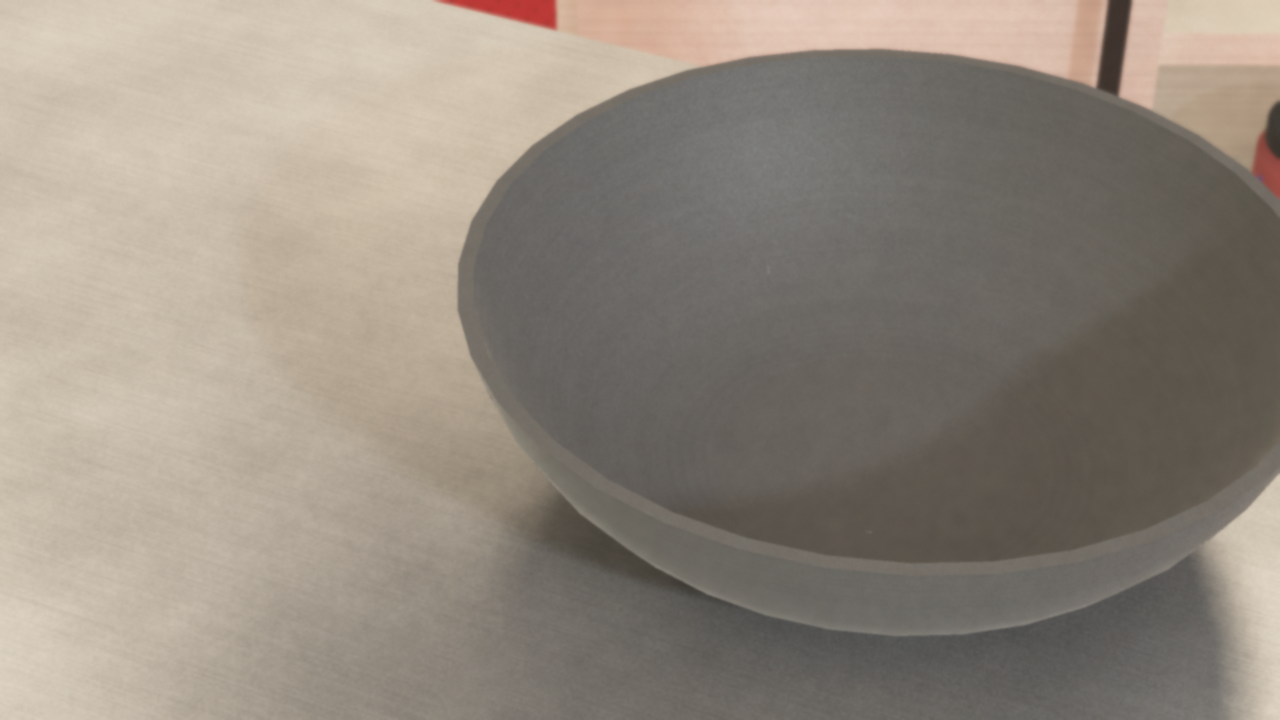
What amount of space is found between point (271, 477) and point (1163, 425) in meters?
0.172

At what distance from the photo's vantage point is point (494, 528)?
0.515 m

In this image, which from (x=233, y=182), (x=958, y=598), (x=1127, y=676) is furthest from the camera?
(x=233, y=182)

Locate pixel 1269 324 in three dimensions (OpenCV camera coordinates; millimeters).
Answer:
(119, -7, 512)

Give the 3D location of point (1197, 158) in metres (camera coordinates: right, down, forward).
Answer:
(0.110, -0.040, 0.535)

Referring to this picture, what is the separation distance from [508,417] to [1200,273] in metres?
0.150

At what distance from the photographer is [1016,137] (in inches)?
22.00

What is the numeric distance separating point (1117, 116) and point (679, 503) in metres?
0.121

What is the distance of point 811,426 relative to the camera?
1.750 feet

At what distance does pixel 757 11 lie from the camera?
1257 mm

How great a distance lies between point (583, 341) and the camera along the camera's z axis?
0.531 m

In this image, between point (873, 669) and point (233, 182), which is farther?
point (233, 182)

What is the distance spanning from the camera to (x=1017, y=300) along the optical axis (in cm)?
55.5

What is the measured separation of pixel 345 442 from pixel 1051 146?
15.6 centimetres

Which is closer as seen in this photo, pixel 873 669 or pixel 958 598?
pixel 958 598

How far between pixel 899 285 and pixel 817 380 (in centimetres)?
3.1

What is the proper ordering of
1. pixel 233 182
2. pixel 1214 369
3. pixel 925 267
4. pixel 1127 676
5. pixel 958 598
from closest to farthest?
pixel 958 598
pixel 1127 676
pixel 1214 369
pixel 925 267
pixel 233 182

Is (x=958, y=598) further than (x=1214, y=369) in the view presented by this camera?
No

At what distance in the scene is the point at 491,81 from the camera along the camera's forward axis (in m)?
0.639

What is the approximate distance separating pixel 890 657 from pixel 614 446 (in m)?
0.069

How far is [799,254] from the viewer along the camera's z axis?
562mm

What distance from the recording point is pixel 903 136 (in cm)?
56.4

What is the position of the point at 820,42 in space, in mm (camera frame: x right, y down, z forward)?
(84, -148, 1268)
